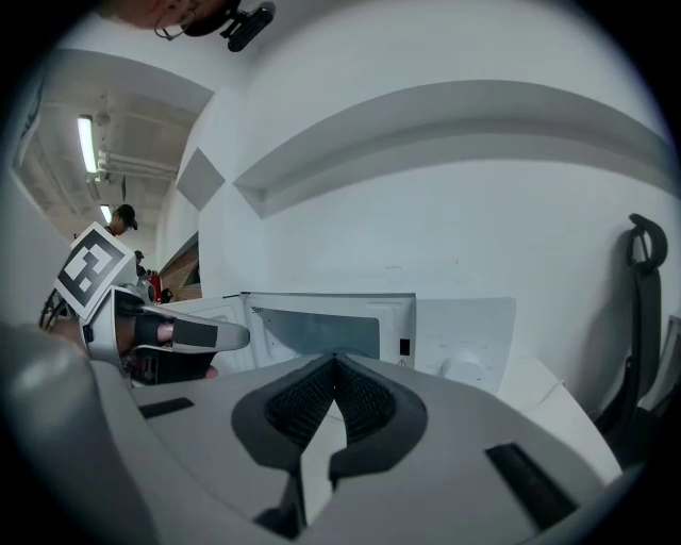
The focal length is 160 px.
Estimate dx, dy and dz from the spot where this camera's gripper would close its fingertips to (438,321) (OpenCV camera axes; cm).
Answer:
(10.7, -0.2, 3.7)

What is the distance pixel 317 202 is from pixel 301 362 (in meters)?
0.56

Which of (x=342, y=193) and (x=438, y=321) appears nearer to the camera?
(x=438, y=321)

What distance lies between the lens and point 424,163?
38.3 centimetres

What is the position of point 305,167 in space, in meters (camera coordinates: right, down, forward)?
(-0.135, -0.416, 0.573)

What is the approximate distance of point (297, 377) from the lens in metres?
0.07

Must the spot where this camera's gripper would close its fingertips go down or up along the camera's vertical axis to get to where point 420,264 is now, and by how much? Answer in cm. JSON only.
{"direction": "up", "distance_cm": 7.2}

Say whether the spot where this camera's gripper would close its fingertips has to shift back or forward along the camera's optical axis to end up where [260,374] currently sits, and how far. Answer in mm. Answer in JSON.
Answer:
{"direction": "back", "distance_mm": 35}

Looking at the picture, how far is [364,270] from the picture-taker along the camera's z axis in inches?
19.27

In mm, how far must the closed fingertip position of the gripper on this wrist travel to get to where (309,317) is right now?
413

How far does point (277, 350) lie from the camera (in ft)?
1.28

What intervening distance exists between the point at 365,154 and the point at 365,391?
1.954ft

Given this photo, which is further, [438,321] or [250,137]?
[250,137]

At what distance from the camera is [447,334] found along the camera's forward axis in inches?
5.47

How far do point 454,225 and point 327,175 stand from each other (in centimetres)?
44.9

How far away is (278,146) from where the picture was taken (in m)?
0.43

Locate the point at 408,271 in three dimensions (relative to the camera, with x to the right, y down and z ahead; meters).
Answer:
(0.191, 0.002, 0.430)

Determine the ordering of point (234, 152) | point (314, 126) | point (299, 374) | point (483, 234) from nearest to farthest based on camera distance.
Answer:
point (299, 374) < point (483, 234) < point (314, 126) < point (234, 152)

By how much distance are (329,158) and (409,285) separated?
0.52m

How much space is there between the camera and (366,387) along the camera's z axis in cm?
7.2

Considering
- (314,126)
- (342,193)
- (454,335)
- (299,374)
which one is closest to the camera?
(299,374)

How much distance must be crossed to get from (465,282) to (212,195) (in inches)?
43.34

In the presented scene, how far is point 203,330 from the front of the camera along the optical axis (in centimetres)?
10.9

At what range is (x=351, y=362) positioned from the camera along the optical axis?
0.299 feet

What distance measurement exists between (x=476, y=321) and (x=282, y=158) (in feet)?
2.25

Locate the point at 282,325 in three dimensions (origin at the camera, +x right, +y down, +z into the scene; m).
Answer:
(-0.157, 0.148, 0.415)
